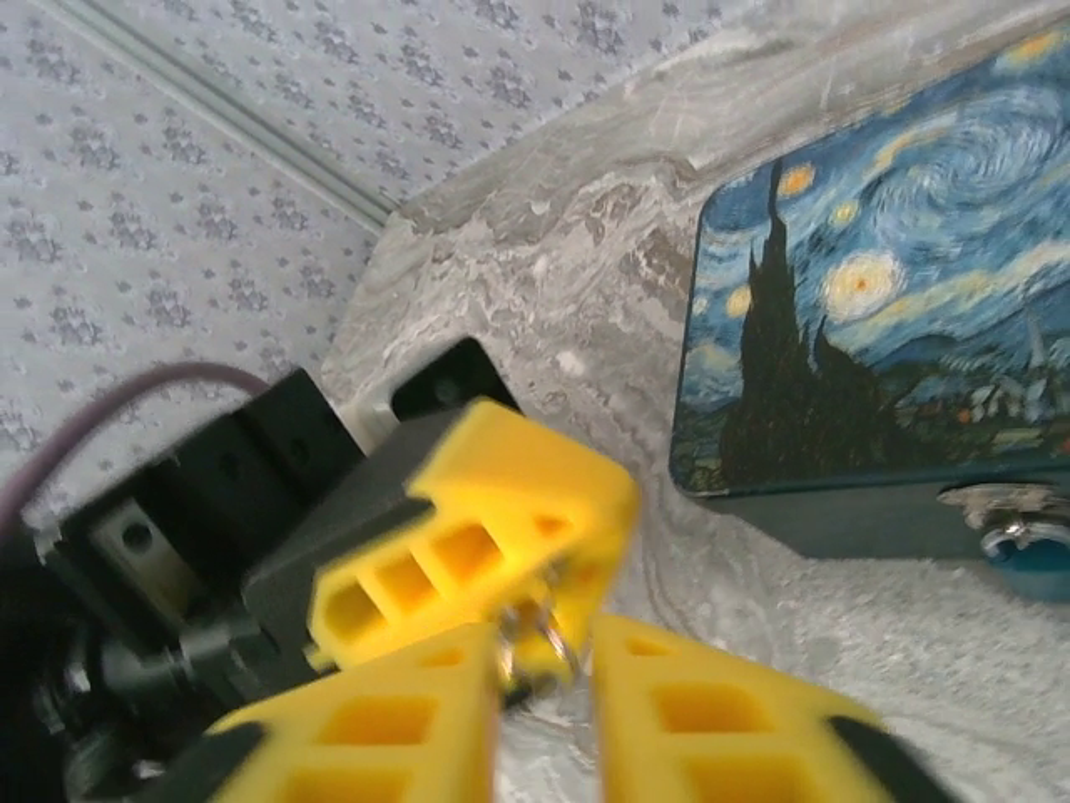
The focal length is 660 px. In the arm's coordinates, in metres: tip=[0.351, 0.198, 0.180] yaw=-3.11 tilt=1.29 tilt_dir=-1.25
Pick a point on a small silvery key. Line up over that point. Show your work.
Small silvery key: pixel (532, 636)
Going straight down, the gripper lands at: (959, 800)
Offset right in the picture ≈ -0.022 m
Offset up in the picture ≈ 0.014 m
Picture right, in the arm's axes = (cos(yaw), sin(yaw)) = (cos(-3.11), sin(-3.11)) = (-1.000, -0.032)
Picture up, in the arm's axes = (-sin(yaw), cos(yaw)) = (0.032, -1.000)
Move = offset right × picture right + offset up × picture up = -0.022 × (-1.000, -0.032) + 0.014 × (0.032, -1.000) = (0.022, -0.013) m
New position = tip + move = (0.351, 0.198) + (0.022, -0.013) = (0.373, 0.185) m
Distance to move = √(0.022² + (-0.013)²) = 0.026 m
Lined up before the move (within 0.02 m)? 0.026 ≥ 0.02, so no
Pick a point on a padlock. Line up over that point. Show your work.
Padlock: pixel (1024, 549)
Going straight down, the gripper lands at: (959, 800)
Offset right in the picture ≈ 0.047 m
Offset up in the picture ≈ 0.046 m
Picture right, in the arm's axes = (cos(yaw), sin(yaw)) = (cos(-3.11), sin(-3.11)) = (-1.000, -0.032)
Picture up, in the arm's axes = (-sin(yaw), cos(yaw)) = (0.032, -1.000)
Move = offset right × picture right + offset up × picture up = 0.047 × (-1.000, -0.032) + 0.046 × (0.032, -1.000) = (-0.046, -0.048) m
New position = tip + move = (0.351, 0.198) + (-0.046, -0.048) = (0.305, 0.150) m
Distance to move = √((-0.046)² + (-0.048)²) = 0.066 m
Lined up before the move (within 0.02 m)? 0.066 ≥ 0.02, so no
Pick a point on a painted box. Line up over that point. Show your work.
Painted box: pixel (886, 285)
Going straight down, the gripper lands at: (959, 800)
Offset right in the picture ≈ 0.054 m, after correcting for the viewing angle (in raw pixels, the point is left of the landing spot)
Offset up in the picture ≈ 0.107 m
Picture right, in the arm's axes = (cos(yaw), sin(yaw)) = (cos(-3.11), sin(-3.11)) = (-1.000, -0.032)
Picture up, in the arm's axes = (-sin(yaw), cos(yaw)) = (0.032, -1.000)
Move = offset right × picture right + offset up × picture up = 0.054 × (-1.000, -0.032) + 0.107 × (0.032, -1.000) = (-0.051, -0.109) m
New position = tip + move = (0.351, 0.198) + (-0.051, -0.109) = (0.300, 0.089) m
Distance to move = √((-0.051)² + (-0.109)²) = 0.120 m
Lined up before the move (within 0.02 m)? 0.120 ≥ 0.02, so no
